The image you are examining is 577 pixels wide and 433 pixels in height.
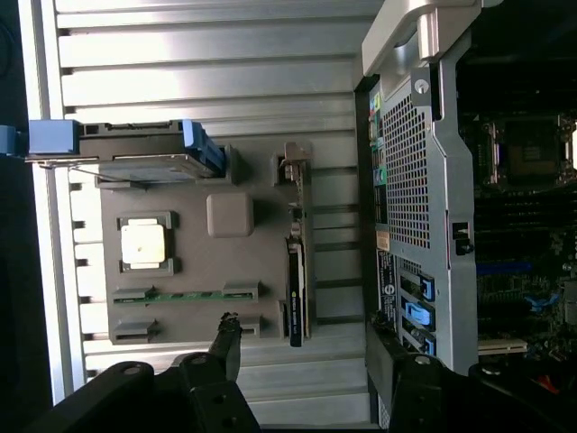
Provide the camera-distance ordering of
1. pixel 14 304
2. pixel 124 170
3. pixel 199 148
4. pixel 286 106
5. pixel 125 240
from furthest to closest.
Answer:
pixel 14 304 → pixel 286 106 → pixel 125 240 → pixel 124 170 → pixel 199 148

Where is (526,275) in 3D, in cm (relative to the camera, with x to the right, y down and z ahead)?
(25.0, 5.7, 36.7)

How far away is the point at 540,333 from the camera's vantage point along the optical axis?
1.216 feet

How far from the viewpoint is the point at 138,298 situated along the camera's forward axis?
0.348 metres

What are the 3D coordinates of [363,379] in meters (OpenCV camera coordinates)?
(0.082, 0.172, 0.383)

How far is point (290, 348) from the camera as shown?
1.252ft

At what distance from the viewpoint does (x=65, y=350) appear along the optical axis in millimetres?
378

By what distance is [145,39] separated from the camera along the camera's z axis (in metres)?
0.367

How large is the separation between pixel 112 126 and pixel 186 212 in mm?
158

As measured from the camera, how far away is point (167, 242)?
1.170 feet

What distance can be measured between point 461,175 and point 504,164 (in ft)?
0.637

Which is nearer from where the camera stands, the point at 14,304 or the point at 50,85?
the point at 50,85

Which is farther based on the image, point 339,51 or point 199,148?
point 339,51

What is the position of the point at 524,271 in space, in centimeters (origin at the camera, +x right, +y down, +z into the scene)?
(24.6, 5.2, 36.5)

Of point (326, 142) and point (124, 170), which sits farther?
point (326, 142)

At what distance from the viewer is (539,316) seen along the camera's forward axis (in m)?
0.369

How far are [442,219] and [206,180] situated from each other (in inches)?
8.24

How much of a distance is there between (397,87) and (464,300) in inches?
6.68

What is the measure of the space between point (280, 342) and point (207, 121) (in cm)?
24.7

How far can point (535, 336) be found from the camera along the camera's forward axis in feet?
1.215

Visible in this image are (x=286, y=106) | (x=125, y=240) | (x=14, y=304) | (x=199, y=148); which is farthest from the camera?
(x=14, y=304)

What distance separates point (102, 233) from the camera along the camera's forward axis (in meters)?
0.365

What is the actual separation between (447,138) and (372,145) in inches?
5.22
